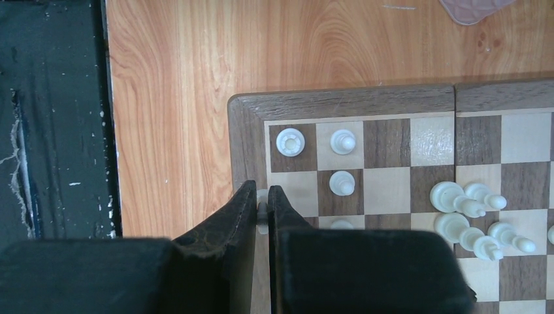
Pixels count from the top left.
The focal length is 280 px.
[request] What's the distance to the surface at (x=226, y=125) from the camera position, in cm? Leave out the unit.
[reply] 20.8
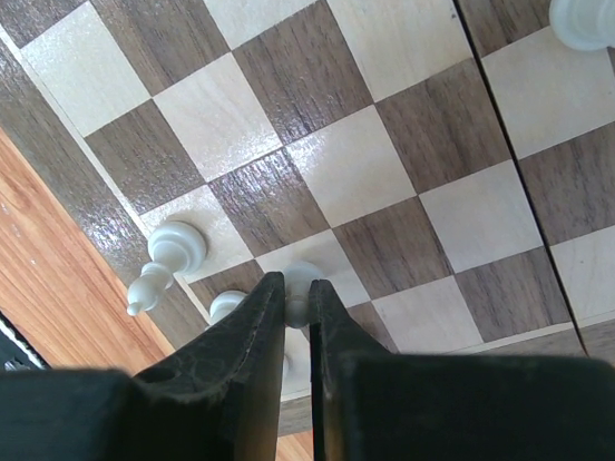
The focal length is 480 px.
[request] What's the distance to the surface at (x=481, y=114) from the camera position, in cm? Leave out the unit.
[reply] 12.9
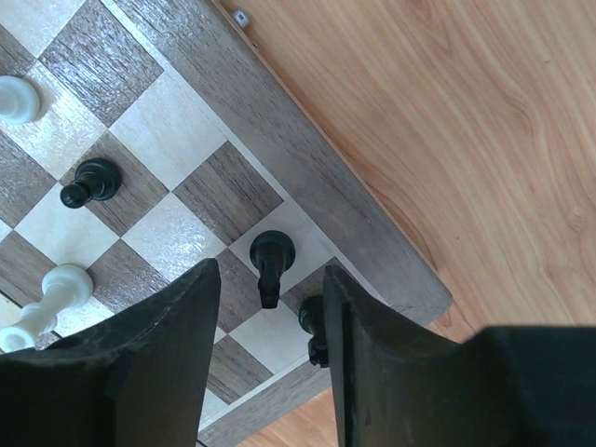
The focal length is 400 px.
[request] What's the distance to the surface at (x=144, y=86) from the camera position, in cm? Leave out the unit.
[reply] 13.3
